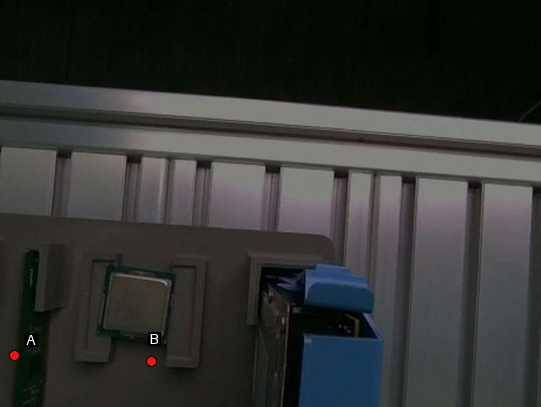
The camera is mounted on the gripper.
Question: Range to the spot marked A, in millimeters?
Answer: Around 259 millimetres

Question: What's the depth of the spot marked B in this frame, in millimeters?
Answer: Around 262 millimetres

